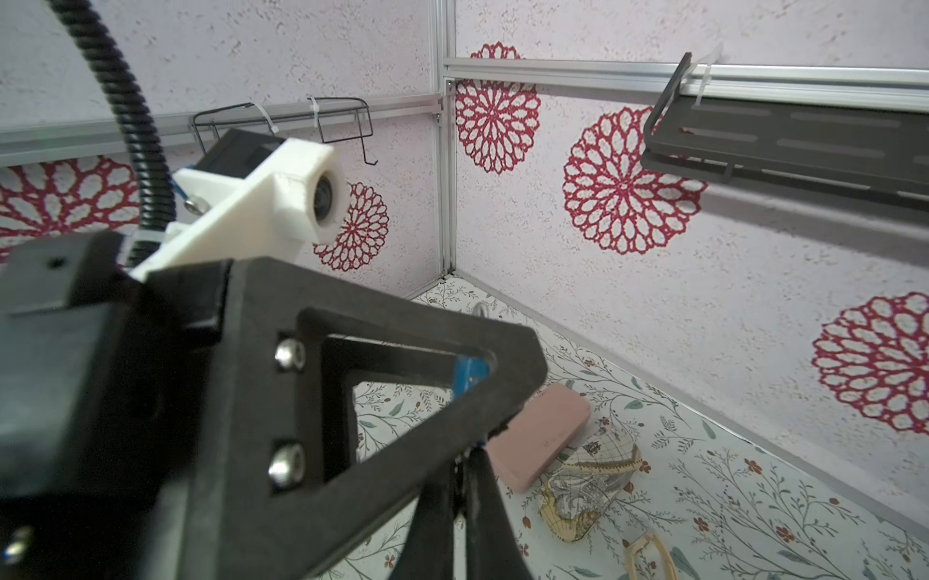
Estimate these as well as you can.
If the gripper's lateral error is its position minus the patterned hair clip located at column 588, row 489's, with leftward positive in the camera view, is that error positive or negative? positive
Would the pink bar located at column 540, row 441 survive a crop that discards everything to the left of the gripper? yes
